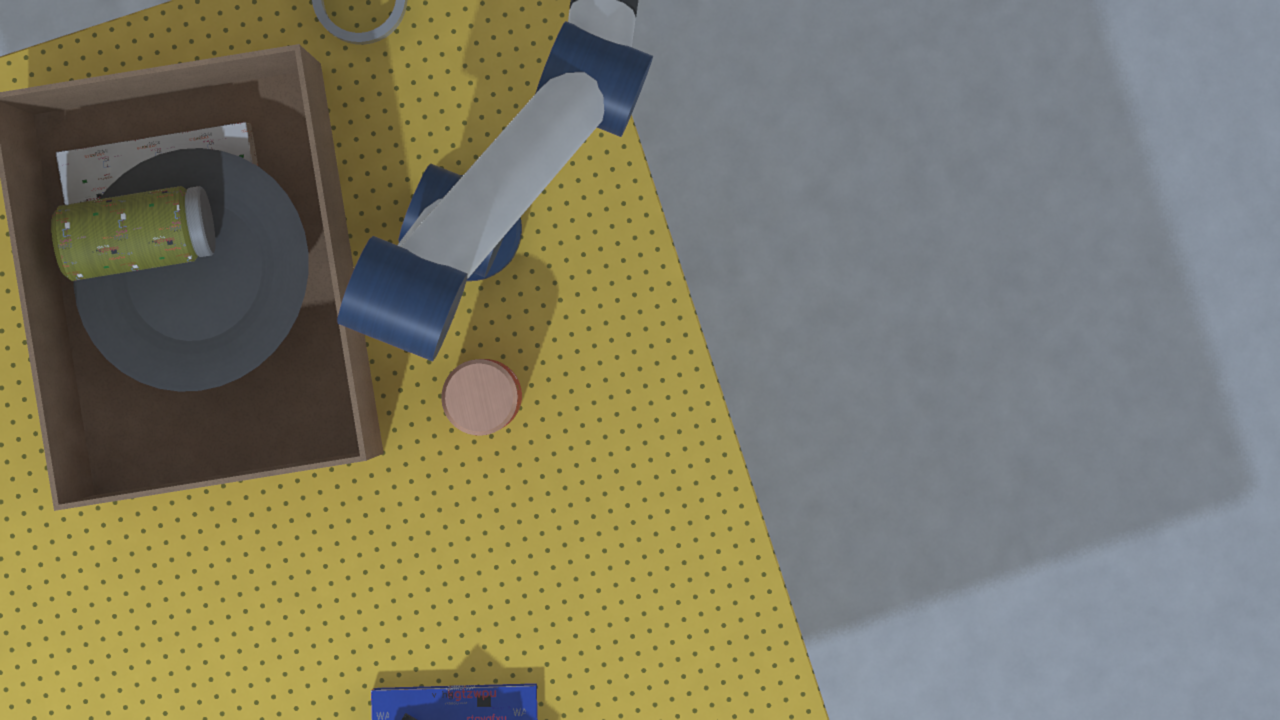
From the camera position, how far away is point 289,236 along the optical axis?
8.510 ft

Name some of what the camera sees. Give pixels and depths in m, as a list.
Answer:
- can [481,396]: 2.563 m

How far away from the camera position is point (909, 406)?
11.876ft

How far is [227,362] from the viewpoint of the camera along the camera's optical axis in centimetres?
258.9

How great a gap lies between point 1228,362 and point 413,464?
1407 millimetres

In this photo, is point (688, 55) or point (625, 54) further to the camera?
point (688, 55)

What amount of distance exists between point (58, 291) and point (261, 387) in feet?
0.74

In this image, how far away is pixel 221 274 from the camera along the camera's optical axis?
261.1 cm

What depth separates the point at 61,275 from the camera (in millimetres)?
2669

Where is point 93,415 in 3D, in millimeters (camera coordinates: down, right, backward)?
(56, -553, -2670)

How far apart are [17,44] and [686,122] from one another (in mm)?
923

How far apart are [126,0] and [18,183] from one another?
43.99 inches

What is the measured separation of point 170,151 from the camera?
8.607 ft

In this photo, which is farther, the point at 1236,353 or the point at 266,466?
the point at 1236,353

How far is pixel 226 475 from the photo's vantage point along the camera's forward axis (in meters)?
2.60

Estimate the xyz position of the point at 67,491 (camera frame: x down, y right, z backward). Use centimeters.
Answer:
(12.7, -55.3, -255.0)

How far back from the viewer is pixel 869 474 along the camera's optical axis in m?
3.62

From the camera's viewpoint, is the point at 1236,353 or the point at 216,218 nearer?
the point at 216,218
